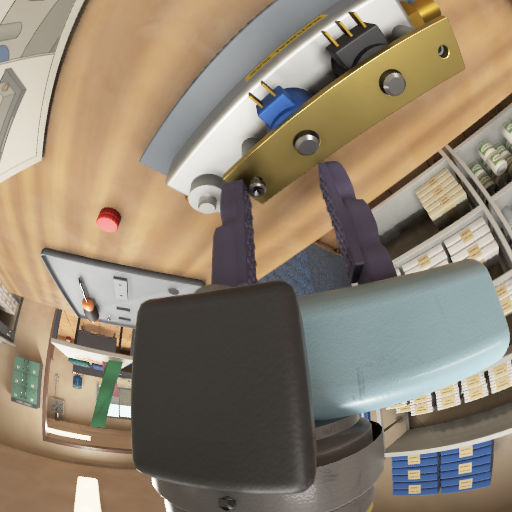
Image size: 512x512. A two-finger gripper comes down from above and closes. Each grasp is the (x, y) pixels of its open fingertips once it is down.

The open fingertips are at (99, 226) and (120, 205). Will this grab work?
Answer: Yes

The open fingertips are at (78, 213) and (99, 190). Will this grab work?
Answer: No

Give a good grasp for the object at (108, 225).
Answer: [[90, 209], [128, 224]]

